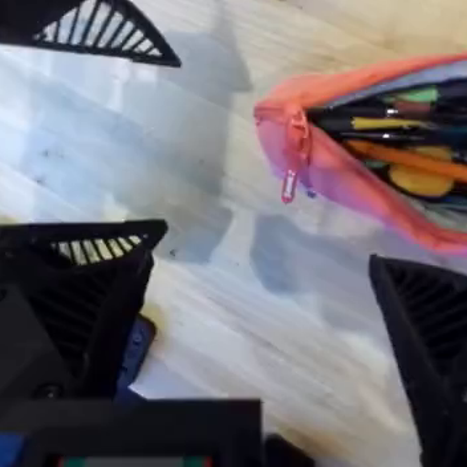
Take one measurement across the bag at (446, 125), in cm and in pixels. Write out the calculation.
Actual size ≈ 10.9 cm
Endpoints: (441, 250), (449, 56)
Apparent size = √((449 - 441)² + (250 - 56)²) = 194 px
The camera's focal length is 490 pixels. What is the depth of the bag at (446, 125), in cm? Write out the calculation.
Distance = focal length · actual size / apparent size = 490 · 10.9 / 194 = 27.5 cm
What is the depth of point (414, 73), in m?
0.265
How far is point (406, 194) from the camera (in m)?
0.329
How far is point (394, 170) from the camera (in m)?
0.325
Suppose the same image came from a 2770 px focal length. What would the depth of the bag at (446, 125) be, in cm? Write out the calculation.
Distance = focal length · actual size / apparent size = 2770 · 10.9 / 194 = 155.6 cm
